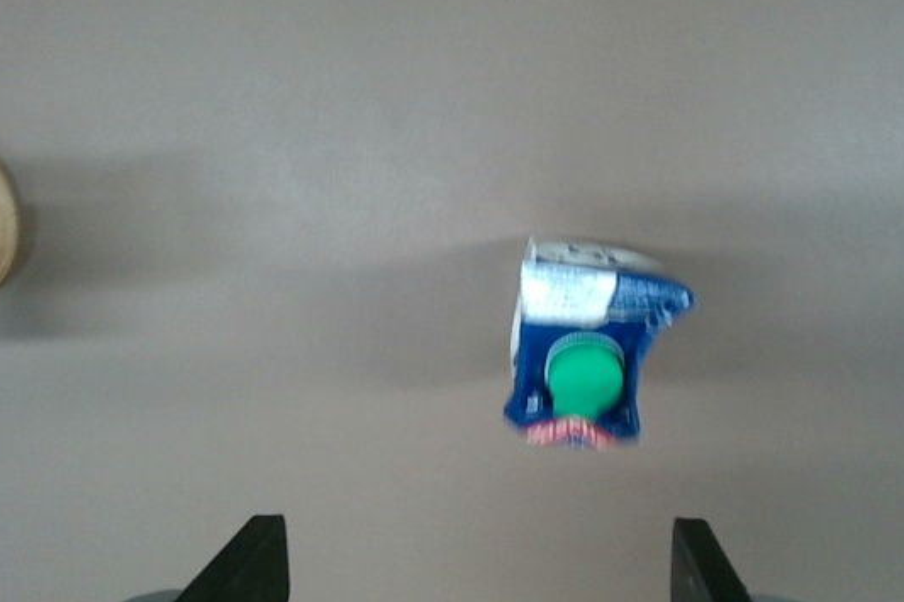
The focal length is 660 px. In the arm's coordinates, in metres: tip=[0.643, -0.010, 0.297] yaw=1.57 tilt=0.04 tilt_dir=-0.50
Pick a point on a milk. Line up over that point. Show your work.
Milk: at (577, 362)
Where the gripper would land: (502, 423)
Offset right in the image ≈ 0.032 m
Offset up in the image ≈ 0.029 m
Image right, in the arm's axes = (cos(yaw), sin(yaw)) = (cos(1.57), sin(1.57)) = (0.001, 1.000)
Image up, in the arm's axes = (-sin(yaw), cos(yaw)) = (-1.000, 0.001)
Move = offset right · image right + offset up · image up = 0.032 · (0.001, 1.000) + 0.029 · (-1.000, 0.001) = (-0.029, 0.032) m
Goal = tip + move = (0.643, -0.010) + (-0.029, 0.032) = (0.614, 0.022) m
Length of the move = √((-0.029)² + 0.032²) = 0.043 m
Lined up already (within 0.02 m)? 0.043 ≥ 0.02, so no
